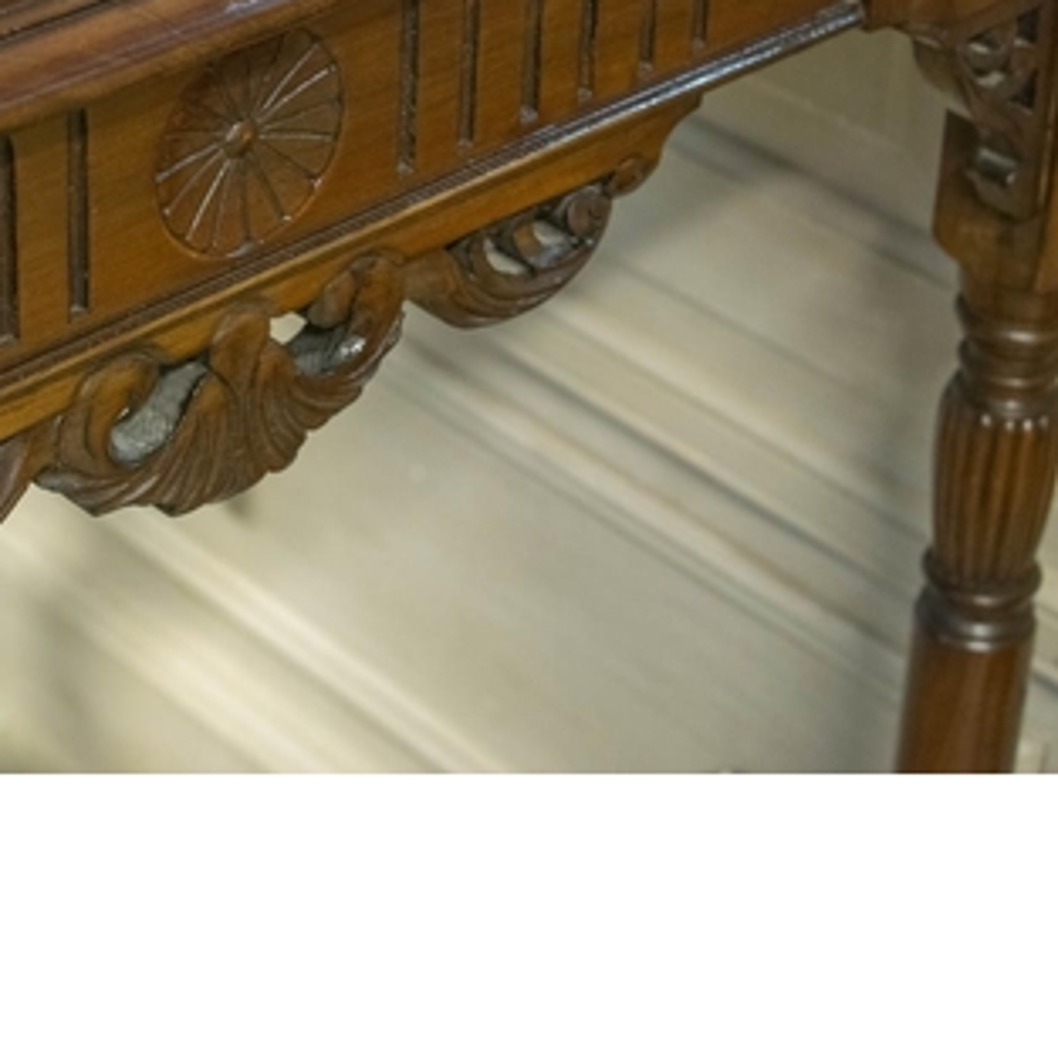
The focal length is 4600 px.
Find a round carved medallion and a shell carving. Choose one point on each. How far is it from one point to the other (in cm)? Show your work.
Round carved medallion: pixel (248, 143), depth ≈ 142.9 cm
Shell carving: pixel (224, 400), depth ≈ 147.3 cm
Offset across the image ≈ 8.2 cm
Depth offset = 147.3 − 142.9 = 4.4 cm
Distance = √(offset across the image² + depth offset²) = √(8.2² + 4.4²) = 9.3 cm
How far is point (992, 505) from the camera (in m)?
1.852
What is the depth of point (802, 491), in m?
2.061
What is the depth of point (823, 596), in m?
2.069
